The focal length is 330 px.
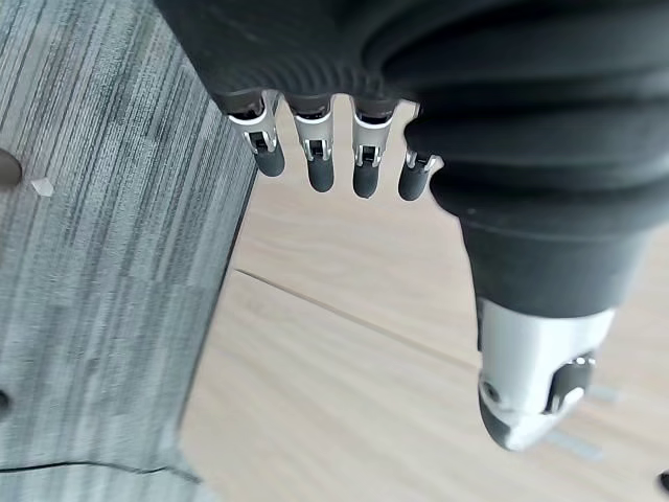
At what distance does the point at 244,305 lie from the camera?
68.2cm

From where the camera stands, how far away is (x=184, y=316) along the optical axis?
707mm

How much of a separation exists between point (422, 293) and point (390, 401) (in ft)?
0.494

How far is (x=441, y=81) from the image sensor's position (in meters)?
0.054

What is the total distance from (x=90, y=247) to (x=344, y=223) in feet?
1.431

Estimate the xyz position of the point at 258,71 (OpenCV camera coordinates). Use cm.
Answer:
(-2.0, -4.7, 7.8)

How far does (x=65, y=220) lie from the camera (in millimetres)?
527

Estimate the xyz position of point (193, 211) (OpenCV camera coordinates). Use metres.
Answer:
(-0.306, -0.117, 0.673)

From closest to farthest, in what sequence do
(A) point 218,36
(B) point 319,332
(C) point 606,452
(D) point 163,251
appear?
(A) point 218,36, (C) point 606,452, (B) point 319,332, (D) point 163,251

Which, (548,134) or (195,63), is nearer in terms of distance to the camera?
(548,134)

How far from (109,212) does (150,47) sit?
0.947 feet

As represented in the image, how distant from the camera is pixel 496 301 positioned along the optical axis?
0.068 meters

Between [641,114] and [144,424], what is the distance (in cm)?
87.3

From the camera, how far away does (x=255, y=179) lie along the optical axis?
2.424 ft

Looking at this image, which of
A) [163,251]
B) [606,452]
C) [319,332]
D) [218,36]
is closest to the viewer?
[218,36]

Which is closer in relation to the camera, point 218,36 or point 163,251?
point 218,36

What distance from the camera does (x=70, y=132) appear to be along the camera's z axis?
50.7 cm

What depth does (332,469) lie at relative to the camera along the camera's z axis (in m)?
0.479

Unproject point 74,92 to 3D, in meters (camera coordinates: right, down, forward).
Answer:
(-0.411, -0.270, 0.500)

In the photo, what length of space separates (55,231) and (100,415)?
0.358 meters

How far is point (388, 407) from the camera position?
43.8cm

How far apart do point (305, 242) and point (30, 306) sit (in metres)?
0.449

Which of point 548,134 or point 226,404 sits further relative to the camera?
point 226,404
